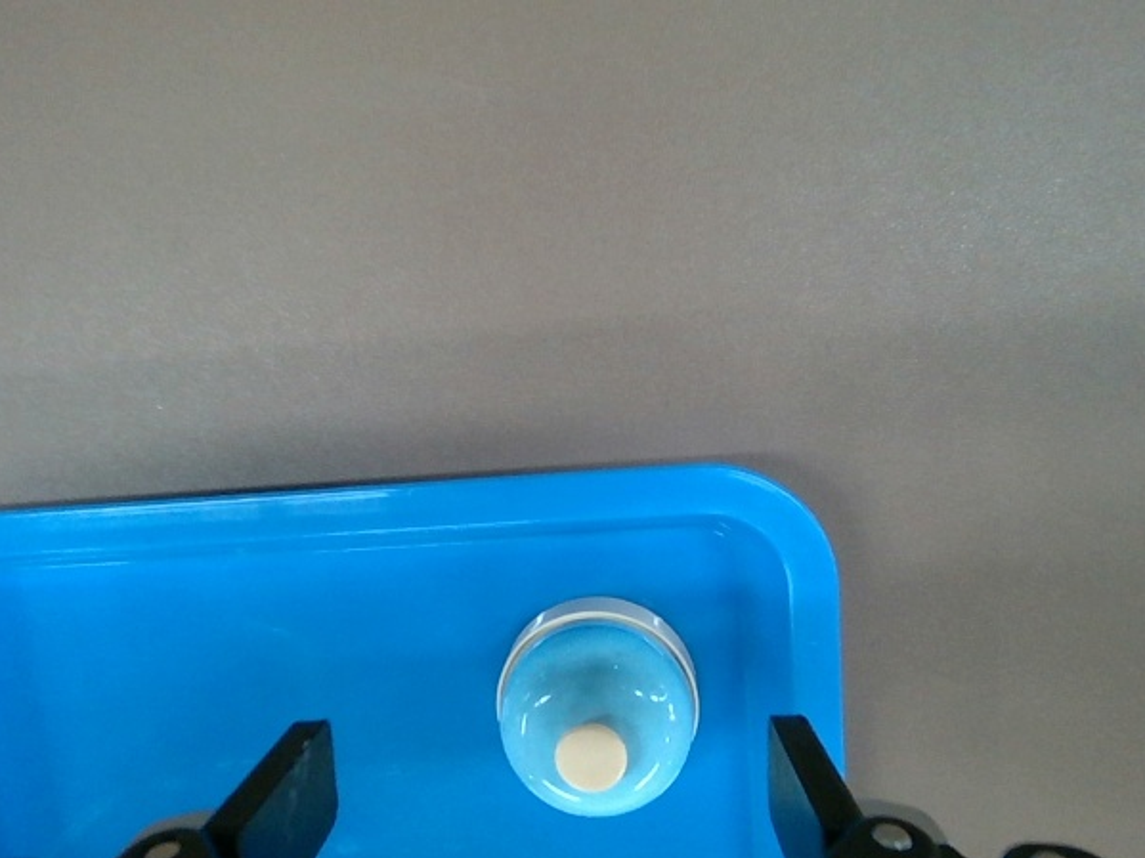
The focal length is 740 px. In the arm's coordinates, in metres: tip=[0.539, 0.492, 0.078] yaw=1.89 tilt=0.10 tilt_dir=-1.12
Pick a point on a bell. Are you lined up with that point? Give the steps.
Bell: pixel (599, 706)
Where the gripper would land: (577, 647)
Error right in the picture ≈ 0.007 m
Error up in the picture ≈ -0.014 m
Picture right, in the arm's axes = (cos(yaw), sin(yaw)) = (cos(1.89), sin(1.89)) = (-0.314, 0.949)
Picture up, in the arm's axes = (-sin(yaw), cos(yaw)) = (-0.949, -0.314)
Move = error right × picture right + error up × picture up = 0.007 × (-0.314, 0.949) + (-0.014) × (-0.949, -0.314) = (0.011, 0.011) m
Target = tip + move = (0.539, 0.492) + (0.011, 0.011) = (0.550, 0.503) m
Distance to move = √(0.011² + 0.011²) = 0.016 m
Lined up (within 0.02 m)? 0.016 < 0.02, so yes
